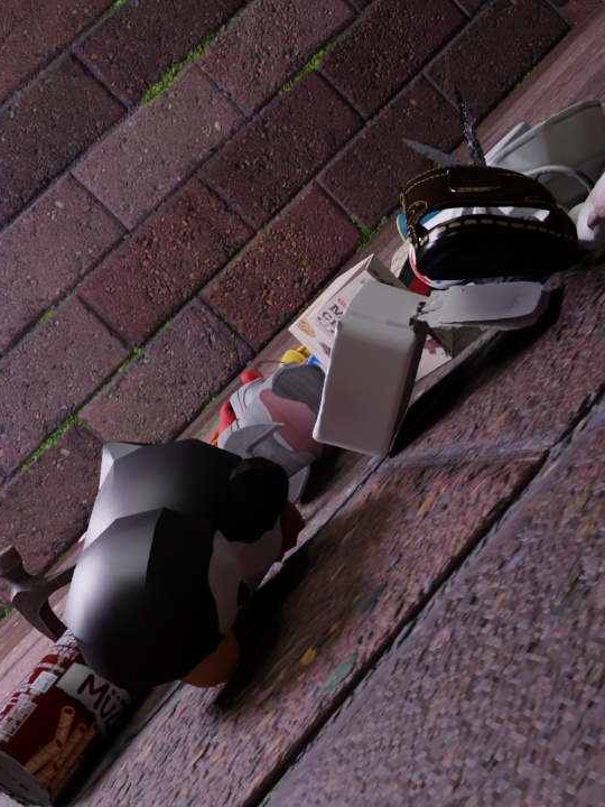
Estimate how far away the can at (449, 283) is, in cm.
96.9
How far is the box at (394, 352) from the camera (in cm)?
70.0
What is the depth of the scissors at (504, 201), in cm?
81.1
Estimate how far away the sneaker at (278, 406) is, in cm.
88.2
